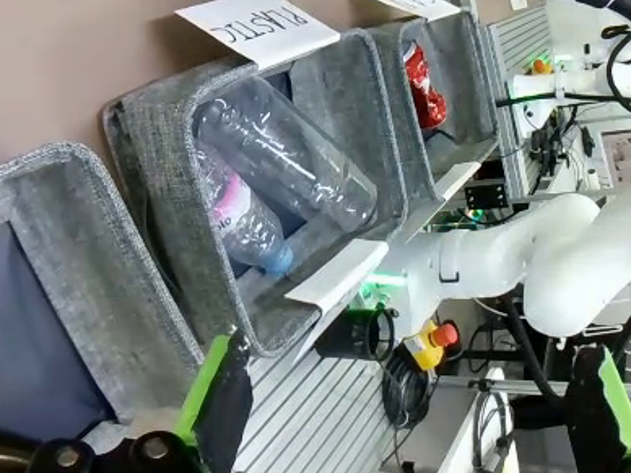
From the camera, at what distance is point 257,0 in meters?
0.520

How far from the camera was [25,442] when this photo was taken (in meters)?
0.365

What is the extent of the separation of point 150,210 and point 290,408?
49.3cm

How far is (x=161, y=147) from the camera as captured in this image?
40.7cm

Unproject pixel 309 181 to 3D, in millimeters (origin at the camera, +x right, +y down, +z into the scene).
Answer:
(-7, -60, 646)

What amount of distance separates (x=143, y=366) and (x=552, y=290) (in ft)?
1.905

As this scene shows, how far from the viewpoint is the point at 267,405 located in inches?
31.73

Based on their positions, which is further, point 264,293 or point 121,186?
point 264,293

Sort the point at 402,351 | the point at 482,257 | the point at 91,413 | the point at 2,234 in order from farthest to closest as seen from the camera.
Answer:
the point at 402,351, the point at 482,257, the point at 91,413, the point at 2,234

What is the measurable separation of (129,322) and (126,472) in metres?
0.307

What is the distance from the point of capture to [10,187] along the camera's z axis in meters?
0.365

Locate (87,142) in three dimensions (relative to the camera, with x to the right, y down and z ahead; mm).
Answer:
(-177, -71, 430)

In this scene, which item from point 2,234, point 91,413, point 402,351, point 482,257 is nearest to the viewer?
point 2,234

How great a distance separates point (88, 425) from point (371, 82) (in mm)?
429

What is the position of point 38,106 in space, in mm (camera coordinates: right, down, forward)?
(-204, -92, 393)

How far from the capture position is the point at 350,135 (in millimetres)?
641

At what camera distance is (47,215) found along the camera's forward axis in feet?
1.248

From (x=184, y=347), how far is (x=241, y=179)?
22.1cm

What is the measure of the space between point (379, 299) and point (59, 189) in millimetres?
662

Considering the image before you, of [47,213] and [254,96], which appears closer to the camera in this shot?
[47,213]

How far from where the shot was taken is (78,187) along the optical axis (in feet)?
1.145

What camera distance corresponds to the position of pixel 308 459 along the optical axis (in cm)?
87.1

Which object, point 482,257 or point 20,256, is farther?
point 482,257
